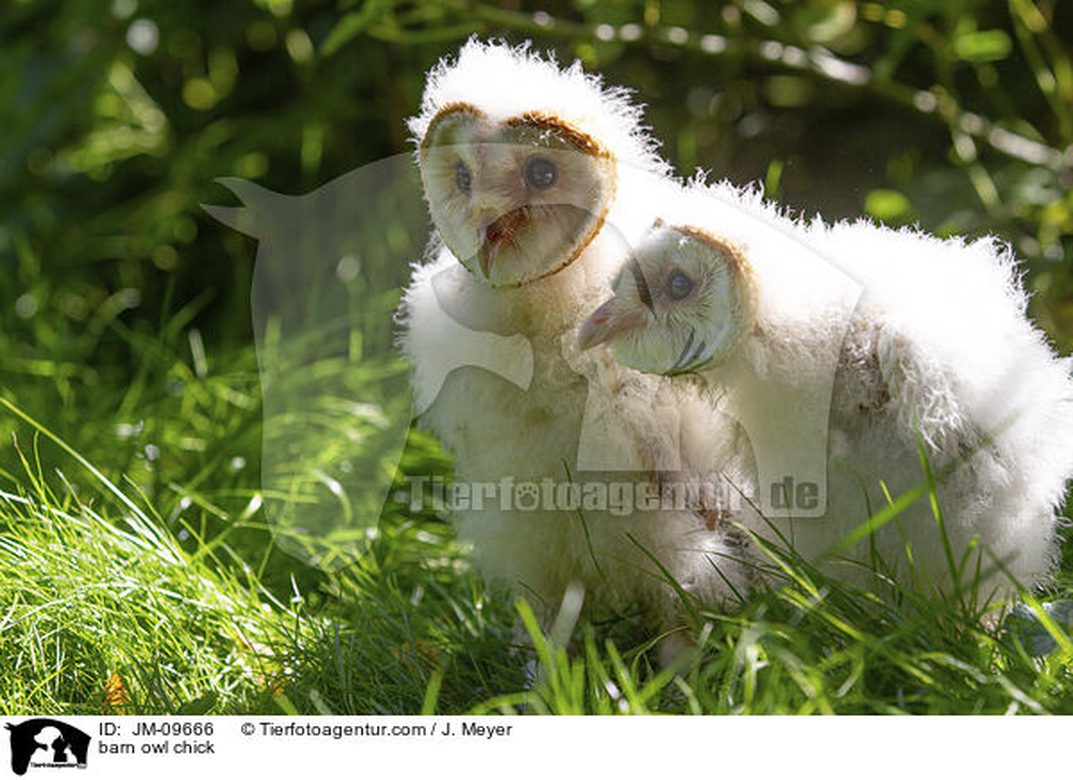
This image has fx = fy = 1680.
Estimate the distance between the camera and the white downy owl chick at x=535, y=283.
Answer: about 651 mm
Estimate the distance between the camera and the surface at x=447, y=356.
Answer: about 680 mm
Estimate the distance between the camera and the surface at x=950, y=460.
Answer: about 633 mm
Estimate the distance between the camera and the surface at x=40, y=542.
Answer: about 760 mm
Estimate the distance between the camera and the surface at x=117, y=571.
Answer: about 748 mm
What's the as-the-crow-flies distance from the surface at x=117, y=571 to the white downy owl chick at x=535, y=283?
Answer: about 242 mm
